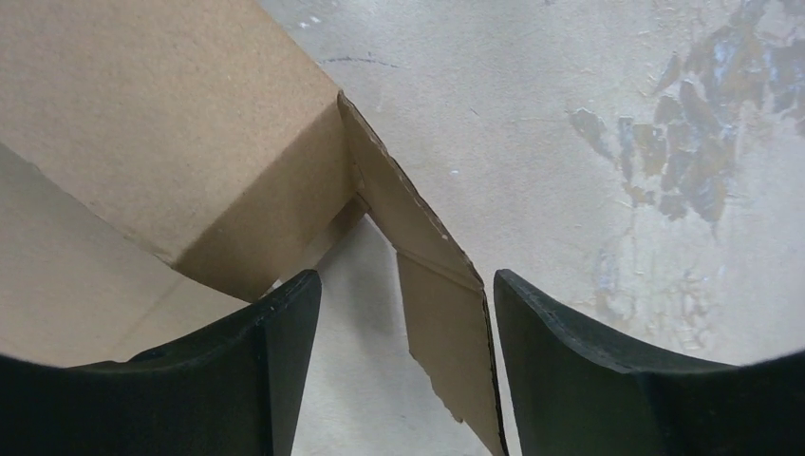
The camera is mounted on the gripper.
lateral correction for the brown cardboard paper box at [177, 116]: left
